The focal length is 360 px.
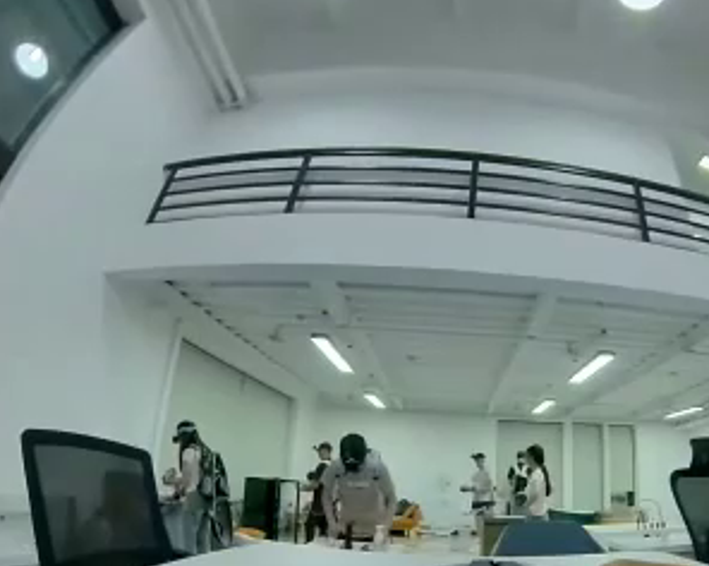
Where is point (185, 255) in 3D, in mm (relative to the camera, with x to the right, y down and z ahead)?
(-1319, -250, 3024)

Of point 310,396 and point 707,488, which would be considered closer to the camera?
point 707,488

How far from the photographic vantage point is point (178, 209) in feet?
11.735

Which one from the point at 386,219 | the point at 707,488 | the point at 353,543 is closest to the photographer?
the point at 707,488

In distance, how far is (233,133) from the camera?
13.261ft

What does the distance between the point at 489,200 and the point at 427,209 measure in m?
0.508

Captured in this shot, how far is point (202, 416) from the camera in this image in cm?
436.3

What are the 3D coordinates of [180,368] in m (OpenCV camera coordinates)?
(-1.983, 0.848, 4.154)

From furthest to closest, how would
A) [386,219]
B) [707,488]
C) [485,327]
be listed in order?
[485,327], [386,219], [707,488]

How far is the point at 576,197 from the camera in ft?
8.883

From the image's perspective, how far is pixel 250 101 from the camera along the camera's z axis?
430.9cm

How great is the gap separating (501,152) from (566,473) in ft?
14.914

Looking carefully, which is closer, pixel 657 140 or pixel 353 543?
pixel 353 543

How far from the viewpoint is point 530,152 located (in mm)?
3172

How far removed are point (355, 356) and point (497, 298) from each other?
231.9cm

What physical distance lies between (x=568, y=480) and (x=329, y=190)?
4.991 m

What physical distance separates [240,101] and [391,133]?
1.840 metres

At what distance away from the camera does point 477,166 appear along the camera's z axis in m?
2.993

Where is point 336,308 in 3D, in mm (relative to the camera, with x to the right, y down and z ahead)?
(-169, 228, 3525)

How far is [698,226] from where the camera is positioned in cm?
232.5

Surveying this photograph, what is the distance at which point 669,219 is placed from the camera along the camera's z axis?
2410 millimetres

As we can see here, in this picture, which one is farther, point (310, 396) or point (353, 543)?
point (310, 396)

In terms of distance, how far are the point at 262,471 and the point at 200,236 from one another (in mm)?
3889
